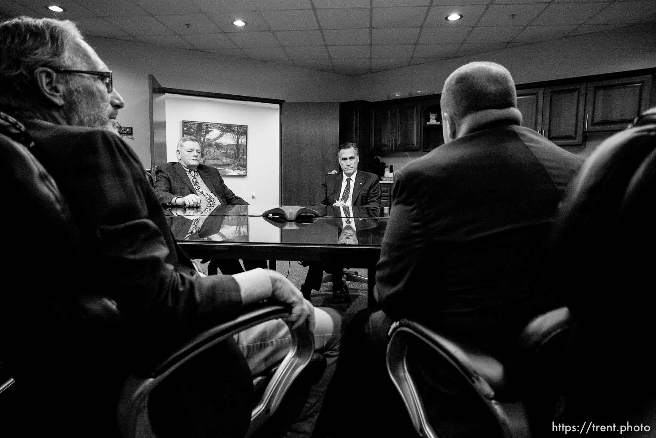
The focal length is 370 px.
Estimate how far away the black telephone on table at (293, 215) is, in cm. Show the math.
Edges: (263, 212), (318, 216)
Actual span ≈ 29.3 cm
Span in pixels = √((318 − 263)² + (216 − 212)²) = 55 px
Distance from the camera = focal length × actual span ÷ span in pixels = 370 × 29.3 ÷ 55 = 197.1 cm
